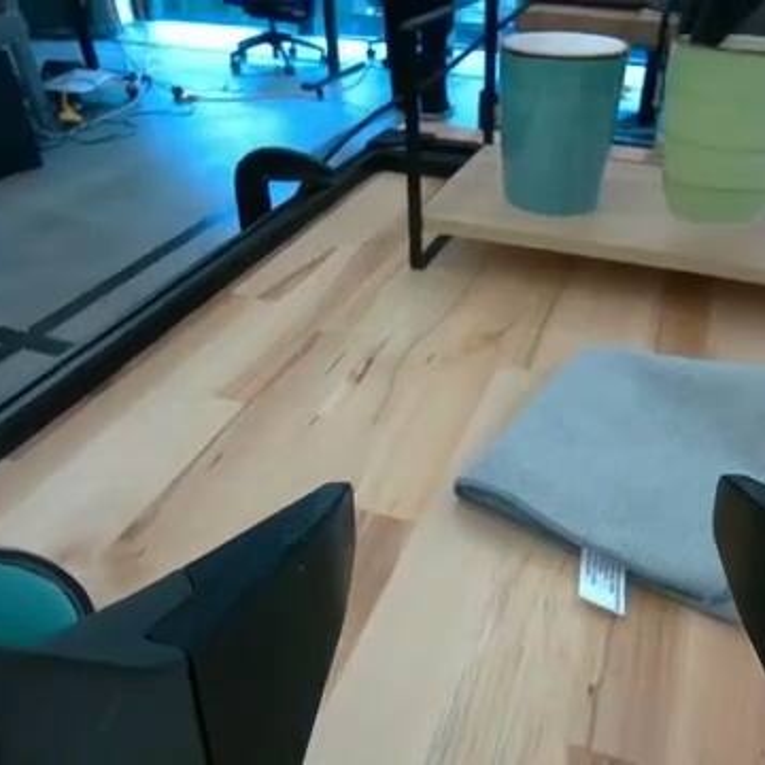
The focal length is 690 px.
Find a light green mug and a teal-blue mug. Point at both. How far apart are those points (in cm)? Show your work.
Light green mug: pixel (742, 86), depth ≈ 42.0 cm
Teal-blue mug: pixel (562, 66), depth ≈ 46.5 cm
Offset across the image ≈ 11.0 cm
Depth offset = 46.5 − 42.0 = 4.5 cm
Straight-line distance = √(offset across the image² + depth offset²) = √(11.0² + 4.5²) = 11.9 cm
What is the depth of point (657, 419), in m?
0.38
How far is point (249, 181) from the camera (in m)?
0.66
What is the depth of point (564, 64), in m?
0.47
